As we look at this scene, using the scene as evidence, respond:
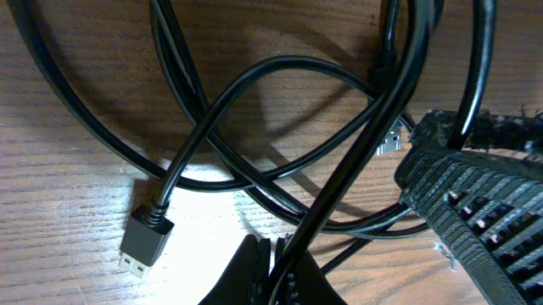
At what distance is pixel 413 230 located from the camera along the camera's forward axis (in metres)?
0.16

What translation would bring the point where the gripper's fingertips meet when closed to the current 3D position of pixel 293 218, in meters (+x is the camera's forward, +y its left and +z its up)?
(0.025, -0.010, 0.005)

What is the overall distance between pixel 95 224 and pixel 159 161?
36 millimetres

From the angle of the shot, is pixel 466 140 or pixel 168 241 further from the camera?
pixel 168 241

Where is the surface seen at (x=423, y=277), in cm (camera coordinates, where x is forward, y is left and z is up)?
(18.9, -10.4, -8.6)

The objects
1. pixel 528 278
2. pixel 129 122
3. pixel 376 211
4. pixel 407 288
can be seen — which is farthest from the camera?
pixel 407 288

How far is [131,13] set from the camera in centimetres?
8.2

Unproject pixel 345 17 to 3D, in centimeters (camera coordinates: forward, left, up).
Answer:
(10.1, -2.7, 5.0)

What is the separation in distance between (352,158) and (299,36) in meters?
0.05

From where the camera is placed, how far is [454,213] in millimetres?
75

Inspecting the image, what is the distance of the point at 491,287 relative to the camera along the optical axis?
73 mm

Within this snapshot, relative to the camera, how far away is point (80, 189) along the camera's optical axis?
3.86 inches

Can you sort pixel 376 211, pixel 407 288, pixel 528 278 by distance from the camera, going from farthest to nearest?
pixel 407 288 > pixel 376 211 > pixel 528 278

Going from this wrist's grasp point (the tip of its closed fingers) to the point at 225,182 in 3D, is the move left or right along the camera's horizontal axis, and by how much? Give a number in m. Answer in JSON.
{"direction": "left", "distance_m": 0.018}

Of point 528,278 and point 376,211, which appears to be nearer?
point 528,278

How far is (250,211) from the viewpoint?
124 mm

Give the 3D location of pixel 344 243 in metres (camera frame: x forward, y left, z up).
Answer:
(0.150, -0.038, -0.049)

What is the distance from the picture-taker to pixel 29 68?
80 millimetres

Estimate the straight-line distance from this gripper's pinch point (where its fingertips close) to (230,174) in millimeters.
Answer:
35

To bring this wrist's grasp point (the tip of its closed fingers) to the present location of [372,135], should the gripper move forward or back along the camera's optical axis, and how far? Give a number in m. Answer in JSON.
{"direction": "back", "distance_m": 0.026}

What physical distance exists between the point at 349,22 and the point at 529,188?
0.08m

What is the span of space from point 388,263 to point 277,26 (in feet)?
0.50

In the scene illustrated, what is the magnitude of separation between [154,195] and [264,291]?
2.02 inches

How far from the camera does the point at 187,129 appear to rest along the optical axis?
0.10m

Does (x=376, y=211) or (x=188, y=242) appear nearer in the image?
(x=188, y=242)

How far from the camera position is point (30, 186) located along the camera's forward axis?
3.66 inches

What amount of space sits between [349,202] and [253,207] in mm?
50
